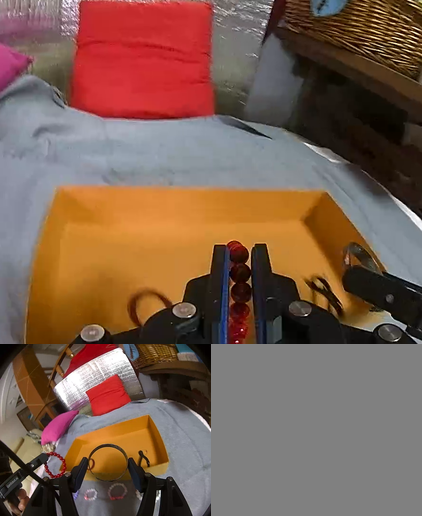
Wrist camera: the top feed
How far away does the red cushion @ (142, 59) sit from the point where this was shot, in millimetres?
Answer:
735 millimetres
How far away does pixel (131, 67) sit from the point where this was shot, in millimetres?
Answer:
723 millimetres
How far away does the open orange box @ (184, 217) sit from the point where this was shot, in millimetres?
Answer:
372 millimetres
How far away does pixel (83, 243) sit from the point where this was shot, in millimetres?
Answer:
323 millimetres
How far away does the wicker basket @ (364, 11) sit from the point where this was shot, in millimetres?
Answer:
541 millimetres
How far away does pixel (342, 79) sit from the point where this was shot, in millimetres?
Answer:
1025 millimetres
